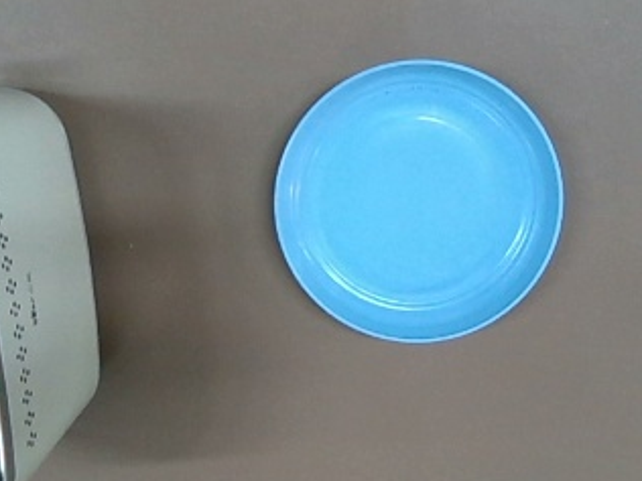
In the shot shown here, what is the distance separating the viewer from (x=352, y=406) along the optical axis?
1.972ft

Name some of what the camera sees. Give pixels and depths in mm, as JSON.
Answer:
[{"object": "blue plate", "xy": [419, 201], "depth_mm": 558}, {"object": "toaster", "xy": [37, 311], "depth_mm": 465}]

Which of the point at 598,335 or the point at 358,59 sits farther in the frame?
the point at 598,335

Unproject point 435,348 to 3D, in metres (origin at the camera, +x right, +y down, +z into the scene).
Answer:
(0.085, 0.080, 0.589)

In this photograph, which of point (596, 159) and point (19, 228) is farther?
point (596, 159)

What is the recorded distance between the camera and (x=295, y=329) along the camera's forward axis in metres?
0.589

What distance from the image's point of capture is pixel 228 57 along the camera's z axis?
0.549m

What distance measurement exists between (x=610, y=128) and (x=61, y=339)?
1.306ft

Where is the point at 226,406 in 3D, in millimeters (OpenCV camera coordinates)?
(-72, 127, 604)

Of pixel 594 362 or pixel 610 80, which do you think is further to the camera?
pixel 594 362

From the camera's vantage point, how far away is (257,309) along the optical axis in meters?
0.587

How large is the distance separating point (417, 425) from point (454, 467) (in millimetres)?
45

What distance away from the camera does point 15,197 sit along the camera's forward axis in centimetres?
45.2

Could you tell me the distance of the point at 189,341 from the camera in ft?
1.947

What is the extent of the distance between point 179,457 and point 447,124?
1.067 feet

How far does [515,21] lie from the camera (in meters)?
0.538

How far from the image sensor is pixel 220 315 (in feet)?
1.931

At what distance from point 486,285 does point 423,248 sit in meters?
0.052
